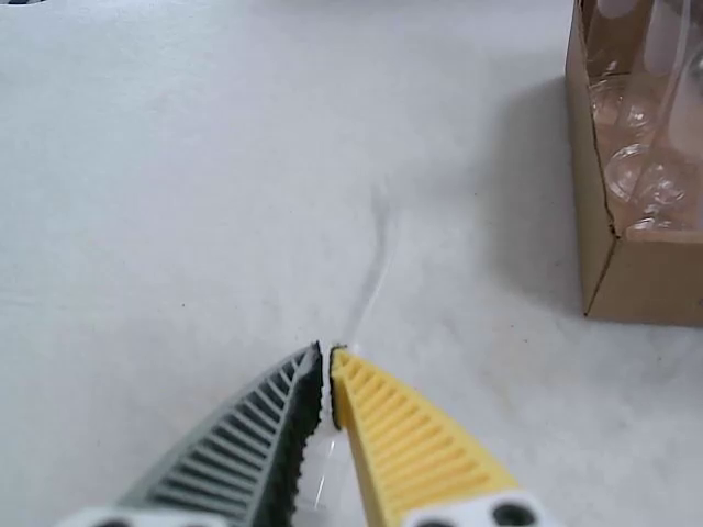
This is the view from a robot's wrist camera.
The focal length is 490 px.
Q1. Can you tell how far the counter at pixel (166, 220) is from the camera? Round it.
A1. 28 cm

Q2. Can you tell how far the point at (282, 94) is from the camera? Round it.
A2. 32 cm

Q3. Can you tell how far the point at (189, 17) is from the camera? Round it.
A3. 40 cm

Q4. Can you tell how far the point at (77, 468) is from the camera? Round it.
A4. 20 cm

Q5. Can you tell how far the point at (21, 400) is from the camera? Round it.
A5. 23 cm

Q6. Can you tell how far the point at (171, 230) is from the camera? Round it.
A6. 27 cm

